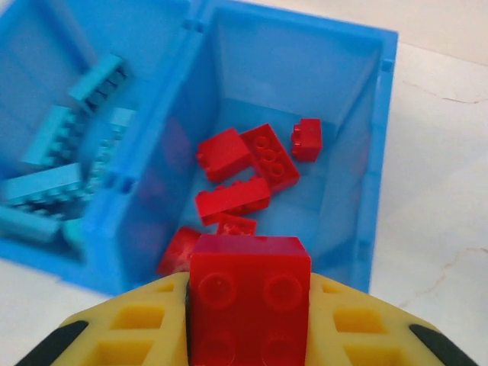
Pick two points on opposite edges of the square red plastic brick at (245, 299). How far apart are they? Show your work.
Actual span ≈ 2.9 cm
Opposite edges: (190, 299), (308, 301)
Apparent span = √((308 − 190)² + (301 − 299)²) = 118 px
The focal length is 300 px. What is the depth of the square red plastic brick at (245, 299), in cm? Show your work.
Distance from the camera = focal length × actual span ÷ apparent span = 300 × 2.9 ÷ 118 = 7.4 cm
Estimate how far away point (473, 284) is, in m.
0.264
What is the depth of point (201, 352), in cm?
7.1
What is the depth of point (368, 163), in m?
0.186
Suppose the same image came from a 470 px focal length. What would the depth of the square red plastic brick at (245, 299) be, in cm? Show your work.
Distance from the camera = focal length × actual span ÷ apparent span = 470 × 2.9 ÷ 118 = 11.6 cm
